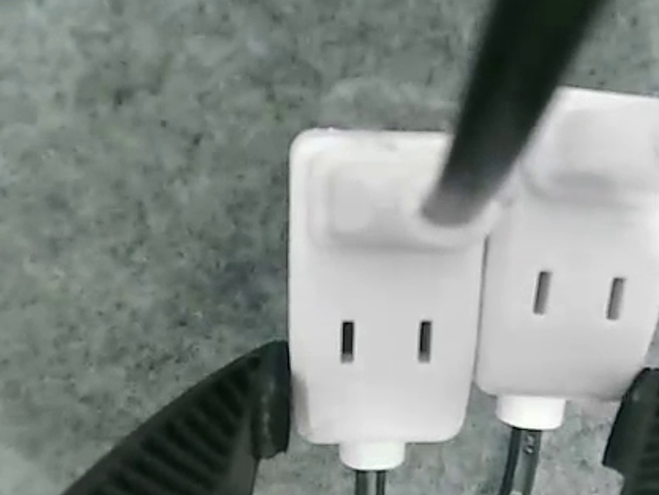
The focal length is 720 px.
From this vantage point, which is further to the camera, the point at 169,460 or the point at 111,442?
the point at 111,442

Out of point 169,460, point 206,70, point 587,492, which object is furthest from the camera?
point 587,492

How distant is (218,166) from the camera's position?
12.2 cm

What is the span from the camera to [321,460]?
0.441ft

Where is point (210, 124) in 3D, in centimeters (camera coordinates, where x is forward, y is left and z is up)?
(12.1, 2.0, 2.1)

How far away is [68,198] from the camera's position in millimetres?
121

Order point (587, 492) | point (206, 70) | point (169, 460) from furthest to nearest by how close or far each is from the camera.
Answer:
point (587, 492) → point (206, 70) → point (169, 460)

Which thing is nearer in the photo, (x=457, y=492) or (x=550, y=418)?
(x=550, y=418)

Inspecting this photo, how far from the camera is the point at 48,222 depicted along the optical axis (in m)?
0.122

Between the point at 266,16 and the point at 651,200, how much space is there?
0.066 m

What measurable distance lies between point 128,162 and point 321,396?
0.166ft

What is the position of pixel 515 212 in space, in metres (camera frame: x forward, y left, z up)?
(0.101, -0.026, 0.005)

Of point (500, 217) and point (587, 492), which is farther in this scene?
point (587, 492)

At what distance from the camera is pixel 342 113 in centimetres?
12.2

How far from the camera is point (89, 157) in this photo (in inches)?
4.73

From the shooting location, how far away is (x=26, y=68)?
0.383 feet

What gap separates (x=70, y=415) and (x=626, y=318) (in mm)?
95

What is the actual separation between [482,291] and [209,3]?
6.4 centimetres

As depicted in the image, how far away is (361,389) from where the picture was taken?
0.109m

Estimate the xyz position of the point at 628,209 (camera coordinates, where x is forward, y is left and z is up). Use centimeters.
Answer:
(10.0, -4.1, 0.5)

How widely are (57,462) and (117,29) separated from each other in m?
0.077

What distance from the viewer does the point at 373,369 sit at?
0.109 meters

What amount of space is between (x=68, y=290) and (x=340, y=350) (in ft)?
0.164
